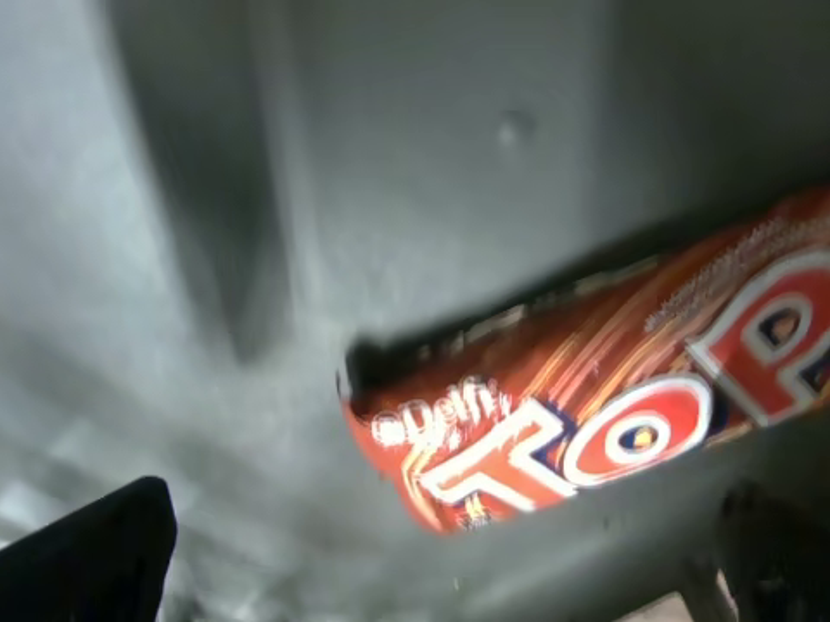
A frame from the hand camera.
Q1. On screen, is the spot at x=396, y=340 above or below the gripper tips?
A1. above

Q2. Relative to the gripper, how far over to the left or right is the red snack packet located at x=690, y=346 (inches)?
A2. 1.8 in to the right

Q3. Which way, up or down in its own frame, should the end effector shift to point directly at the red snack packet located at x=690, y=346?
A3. up

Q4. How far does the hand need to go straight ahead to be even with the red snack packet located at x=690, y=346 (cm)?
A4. 1.8 cm

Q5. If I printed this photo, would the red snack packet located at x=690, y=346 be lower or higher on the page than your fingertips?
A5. higher

